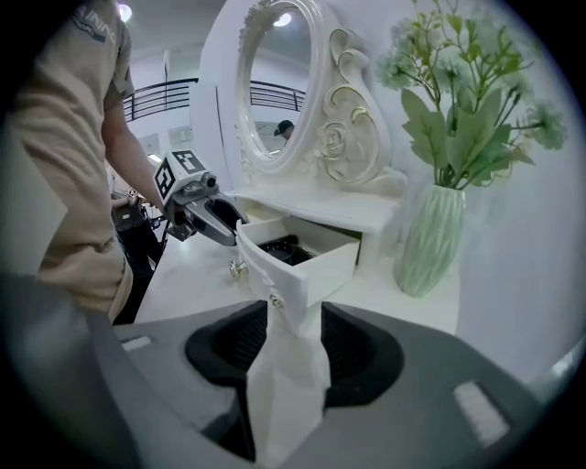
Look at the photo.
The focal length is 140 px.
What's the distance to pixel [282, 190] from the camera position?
37.4cm
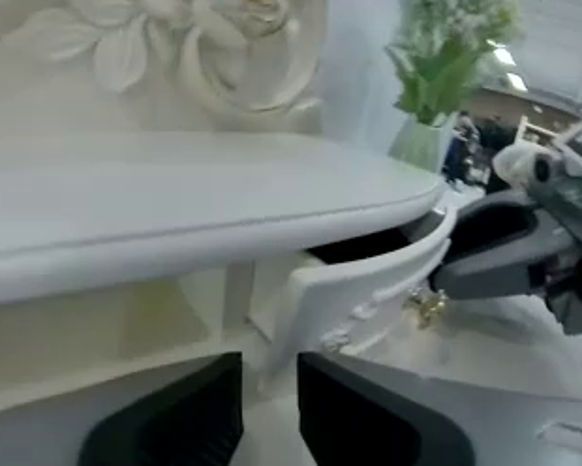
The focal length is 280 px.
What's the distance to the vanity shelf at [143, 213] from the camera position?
7.5cm
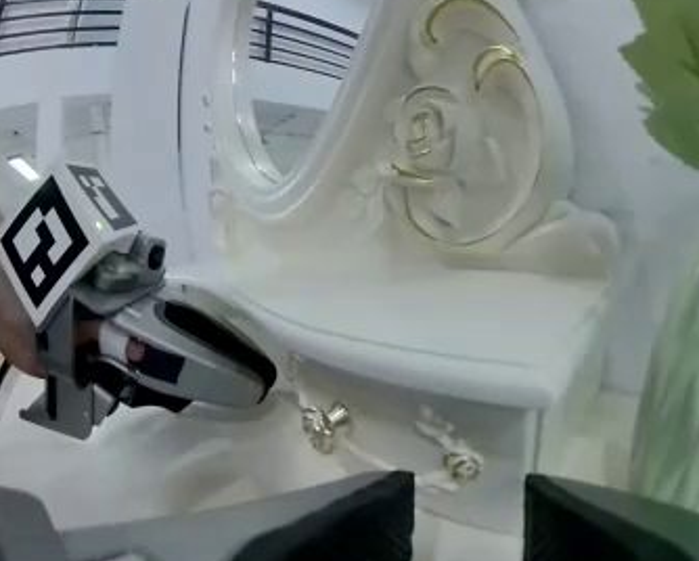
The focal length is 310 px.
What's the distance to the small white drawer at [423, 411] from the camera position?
10.5cm
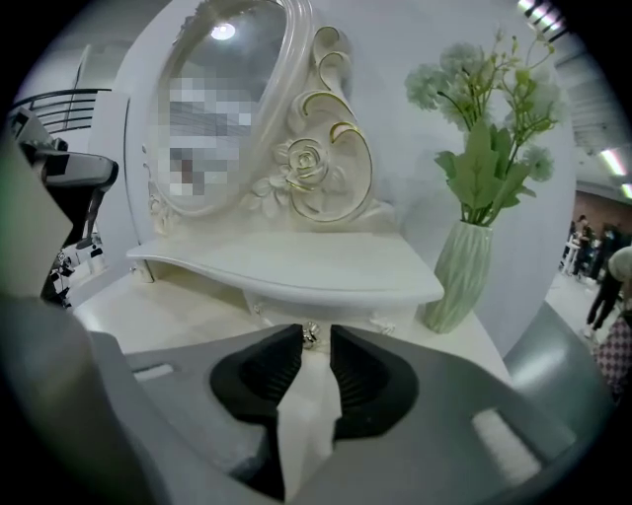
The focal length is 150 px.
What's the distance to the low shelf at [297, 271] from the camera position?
12.2cm
